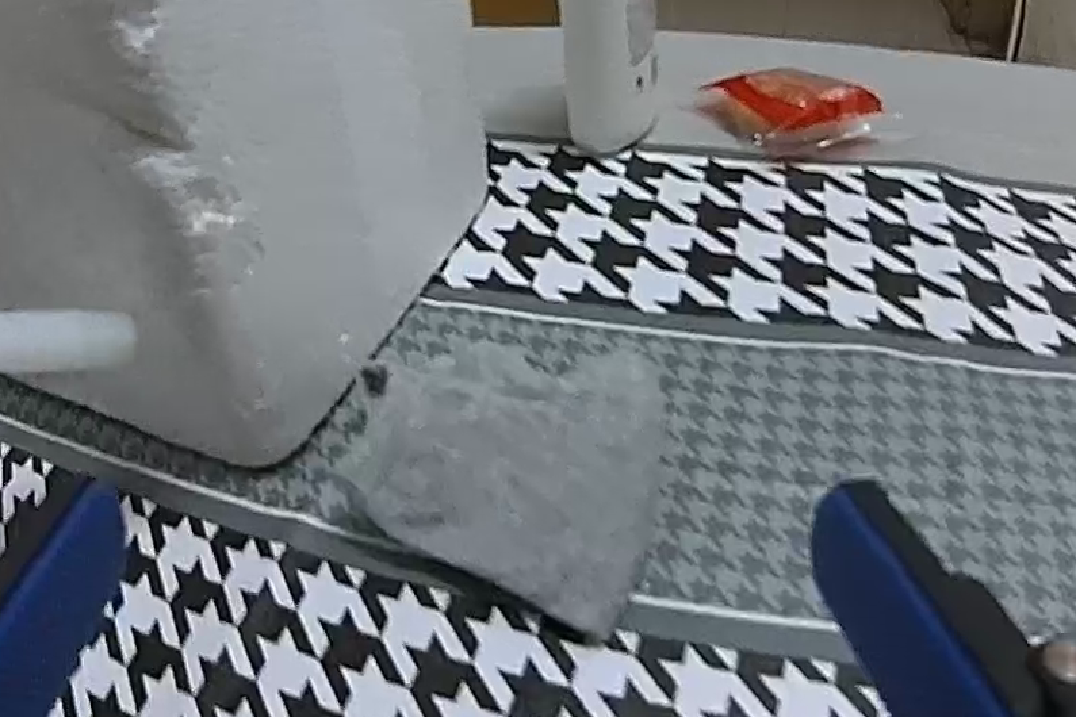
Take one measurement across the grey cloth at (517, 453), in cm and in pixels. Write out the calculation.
Real size ≈ 7.8 cm
Endpoints: (380, 393), (655, 514)
Apparent size = √((655 - 380)² + (514 - 393)²) = 300 px
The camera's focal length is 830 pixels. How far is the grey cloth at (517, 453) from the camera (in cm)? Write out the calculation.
Depth = focal length × real size / apparent size = 830 × 7.8 / 300 = 21.6 cm
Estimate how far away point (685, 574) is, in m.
0.19
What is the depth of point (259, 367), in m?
0.22
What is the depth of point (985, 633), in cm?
6.8
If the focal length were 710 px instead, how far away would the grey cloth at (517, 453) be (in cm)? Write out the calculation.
Depth = focal length × real size / apparent size = 710 × 7.8 / 300 = 18.5 cm
